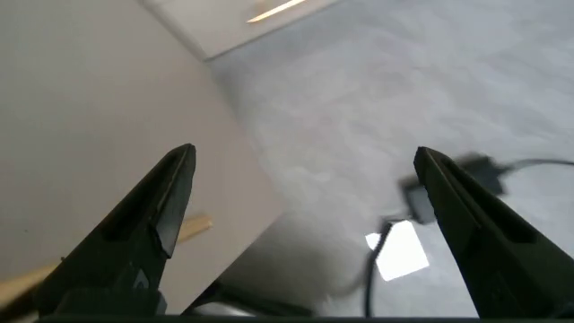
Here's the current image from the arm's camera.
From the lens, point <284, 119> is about 75.0 centimetres away.
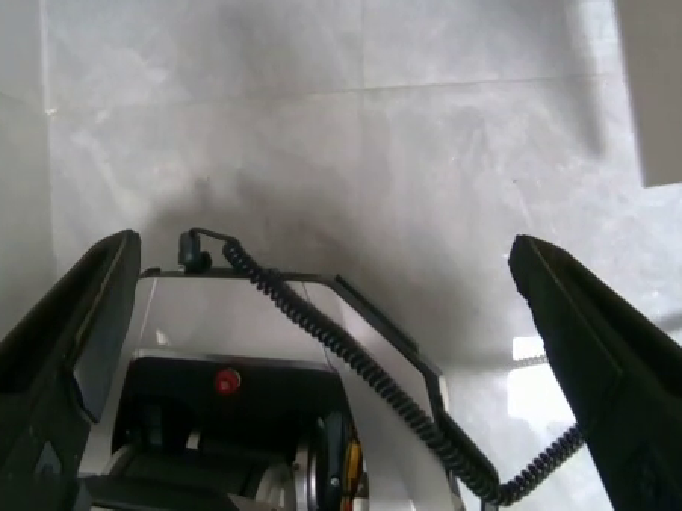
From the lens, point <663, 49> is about 47.1 centimetres away.
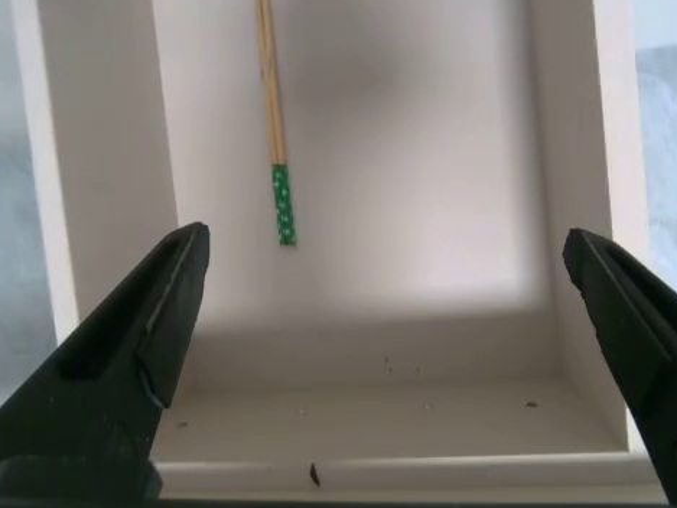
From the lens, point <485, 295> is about 39.5 centimetres away.
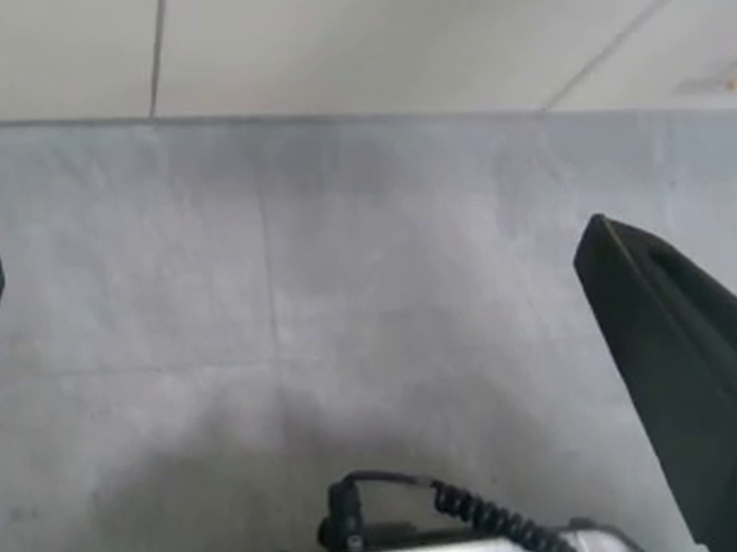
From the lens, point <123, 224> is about 78.8 centimetres away.
